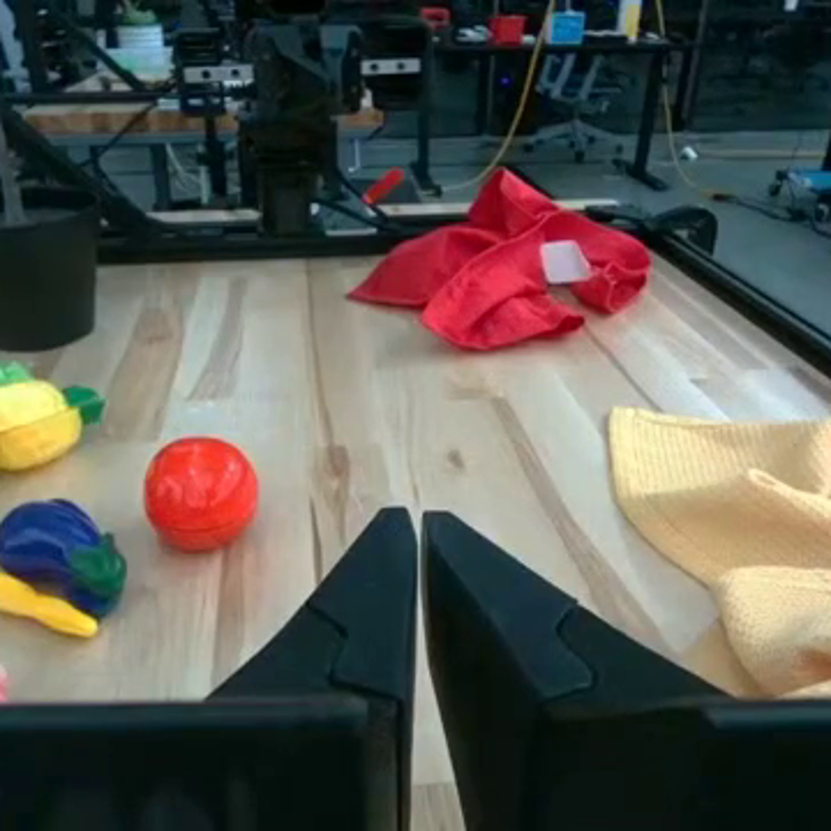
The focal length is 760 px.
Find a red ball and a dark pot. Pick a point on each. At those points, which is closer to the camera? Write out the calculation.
Red ball: pixel (199, 472), depth ≈ 35.3 cm
Dark pot: pixel (21, 266), depth ≈ 51.5 cm
Compare the depths: 35.3 < 51.5
Closer to the camera: red ball
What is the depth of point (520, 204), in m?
0.662
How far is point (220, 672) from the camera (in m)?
0.297
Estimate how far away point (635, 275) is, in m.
0.633
